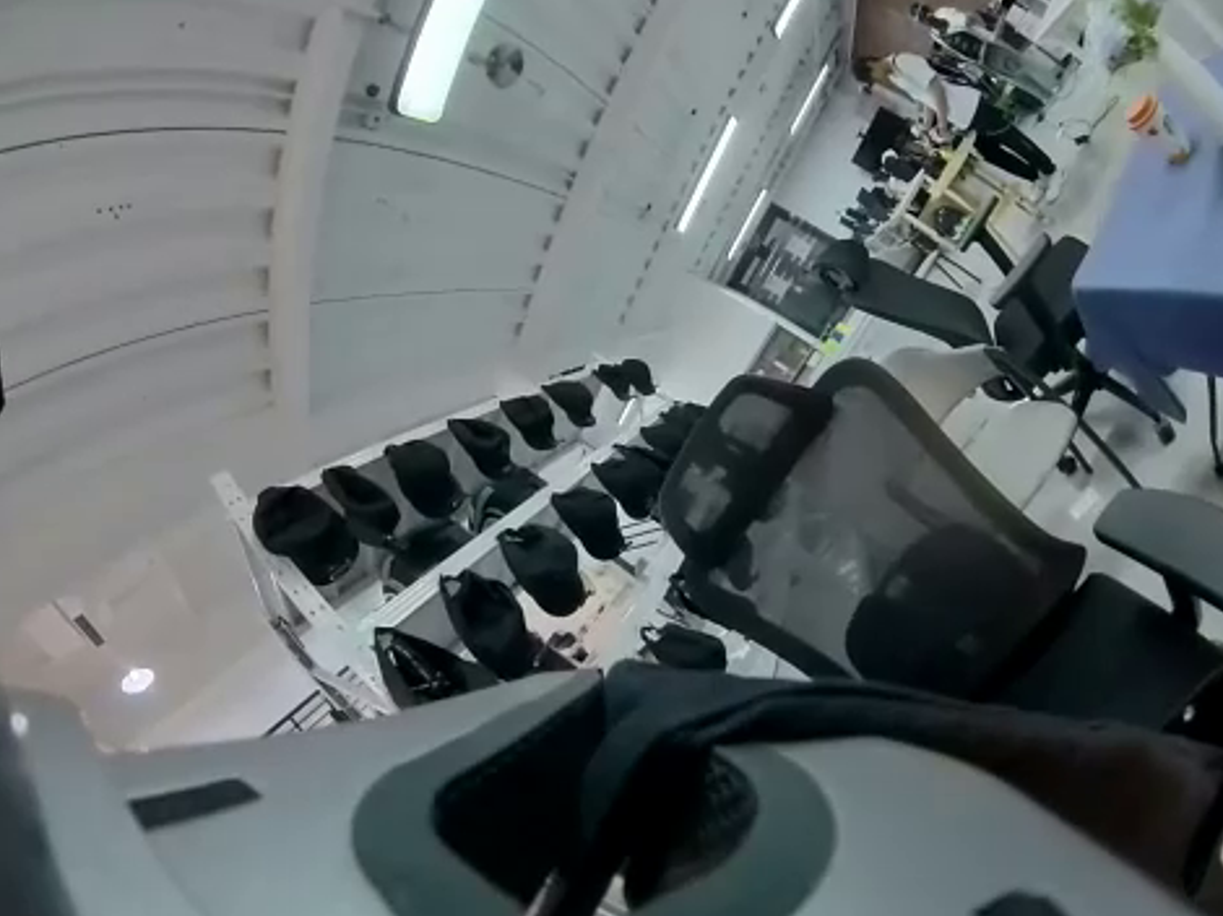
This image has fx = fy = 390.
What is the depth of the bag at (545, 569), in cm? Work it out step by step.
Actual size ≈ 22.9 cm
Edge pixels: (531, 526), (561, 615)
Size in pixels = √((561 − 531)² + (615 − 526)²) = 94 px
Depth = focal length × actual size ÷ size in pixels = 390 × 22.9 ÷ 94 = 95.0 cm
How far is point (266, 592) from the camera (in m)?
0.95
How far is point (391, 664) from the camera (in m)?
0.60
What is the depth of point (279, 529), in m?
0.68
